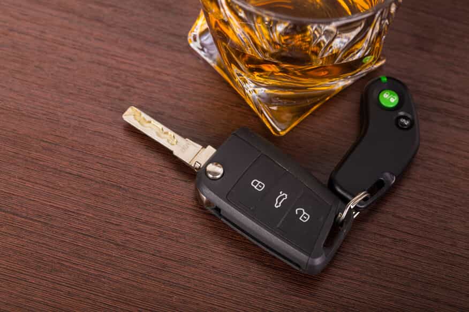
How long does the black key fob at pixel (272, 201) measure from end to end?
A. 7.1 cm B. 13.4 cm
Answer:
A
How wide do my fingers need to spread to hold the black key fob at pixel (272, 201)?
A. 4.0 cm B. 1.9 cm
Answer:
A
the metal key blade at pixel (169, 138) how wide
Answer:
0.8 cm
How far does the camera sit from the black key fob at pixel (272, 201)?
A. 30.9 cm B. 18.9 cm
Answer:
A
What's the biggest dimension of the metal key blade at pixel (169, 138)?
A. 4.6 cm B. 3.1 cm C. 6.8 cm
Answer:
A
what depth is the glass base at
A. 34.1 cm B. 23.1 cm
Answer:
A
